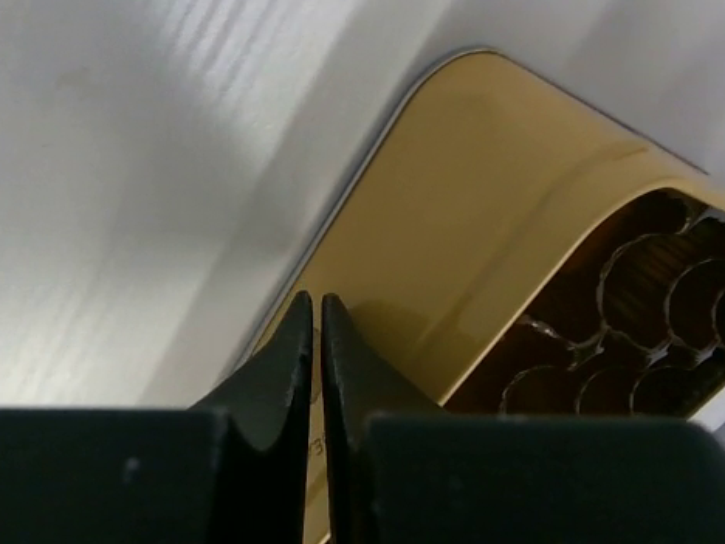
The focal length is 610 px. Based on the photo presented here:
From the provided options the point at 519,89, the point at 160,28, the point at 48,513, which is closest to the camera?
the point at 48,513

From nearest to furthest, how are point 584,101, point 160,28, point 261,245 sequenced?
1. point 160,28
2. point 261,245
3. point 584,101

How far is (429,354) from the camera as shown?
4.89 inches

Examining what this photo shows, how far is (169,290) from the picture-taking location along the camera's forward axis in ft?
0.478

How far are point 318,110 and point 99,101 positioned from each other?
4.6 centimetres

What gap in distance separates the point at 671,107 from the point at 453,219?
0.401 ft

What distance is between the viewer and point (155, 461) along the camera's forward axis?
0.033 metres

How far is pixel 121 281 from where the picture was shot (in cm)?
13.7

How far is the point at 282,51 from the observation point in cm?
11.9

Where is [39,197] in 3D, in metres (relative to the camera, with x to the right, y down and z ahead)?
(-0.062, -0.014, 0.113)

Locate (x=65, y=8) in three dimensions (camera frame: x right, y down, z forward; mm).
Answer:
(-48, -43, 94)

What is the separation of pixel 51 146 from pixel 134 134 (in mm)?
15

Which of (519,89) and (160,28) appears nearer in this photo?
(160,28)

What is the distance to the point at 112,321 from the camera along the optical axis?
0.470 ft

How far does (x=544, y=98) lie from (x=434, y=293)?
0.047 meters

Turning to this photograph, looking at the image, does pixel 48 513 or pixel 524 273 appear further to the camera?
pixel 524 273

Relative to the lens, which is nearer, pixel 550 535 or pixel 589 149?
pixel 550 535

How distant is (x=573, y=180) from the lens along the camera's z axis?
0.362 feet

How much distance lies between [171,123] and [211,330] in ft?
0.213

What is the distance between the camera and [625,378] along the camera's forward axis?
197 mm

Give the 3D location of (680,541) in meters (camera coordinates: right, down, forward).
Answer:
(0.016, 0.014, 0.033)

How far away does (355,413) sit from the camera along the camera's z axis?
81 mm

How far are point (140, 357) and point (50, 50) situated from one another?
84 millimetres
